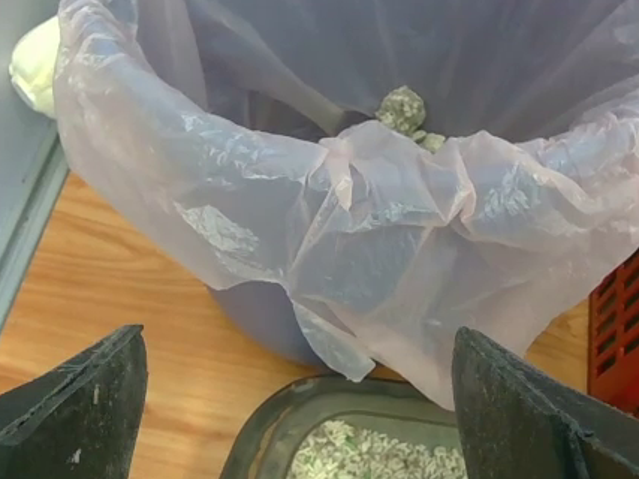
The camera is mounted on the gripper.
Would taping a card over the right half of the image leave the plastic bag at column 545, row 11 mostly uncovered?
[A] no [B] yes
[A] no
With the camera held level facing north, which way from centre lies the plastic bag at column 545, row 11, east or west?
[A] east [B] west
[A] east
